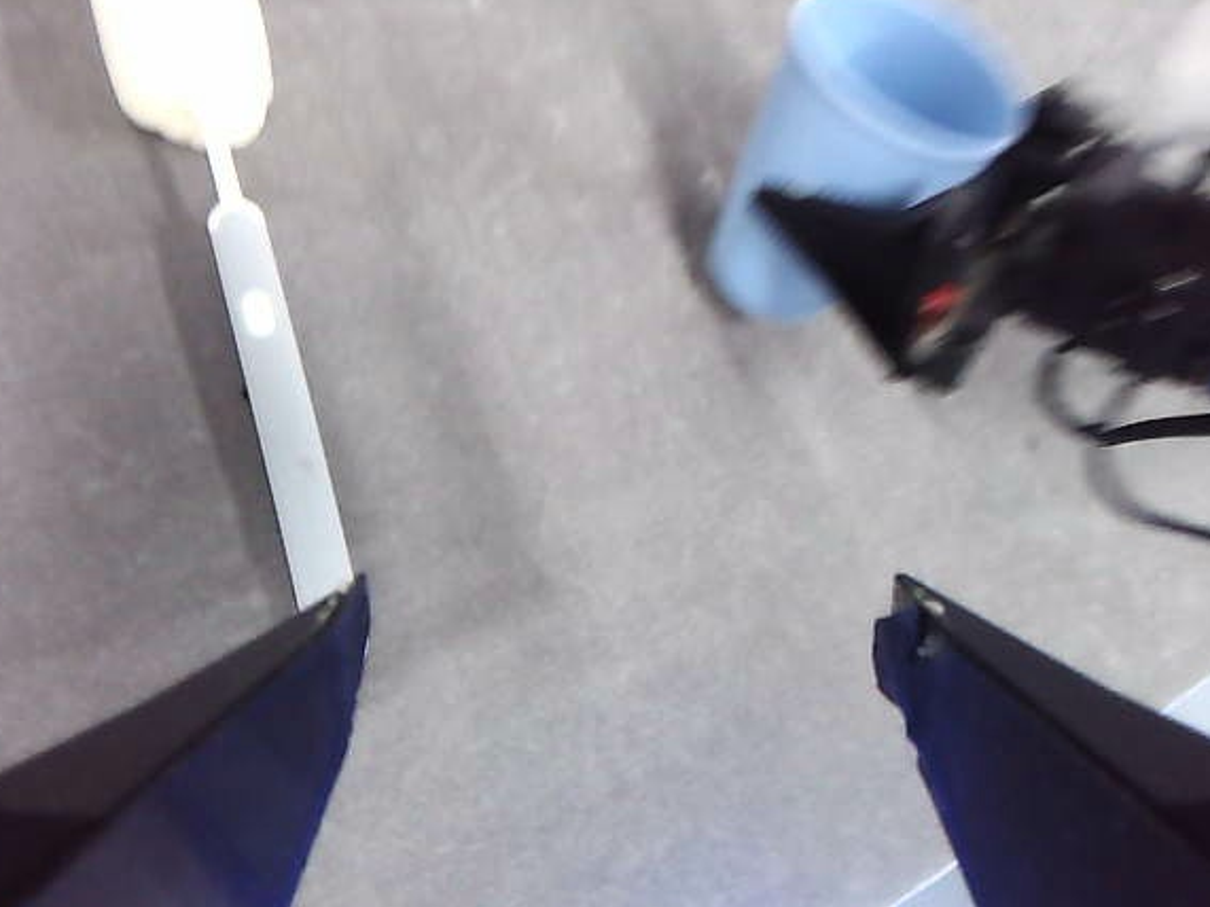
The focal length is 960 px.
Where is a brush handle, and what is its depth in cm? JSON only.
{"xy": [272, 376], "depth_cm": 32.6}
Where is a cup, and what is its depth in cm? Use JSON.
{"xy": [867, 117], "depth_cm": 31.4}
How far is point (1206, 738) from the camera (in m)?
0.074
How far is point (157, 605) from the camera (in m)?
0.304
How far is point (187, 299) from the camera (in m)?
0.346
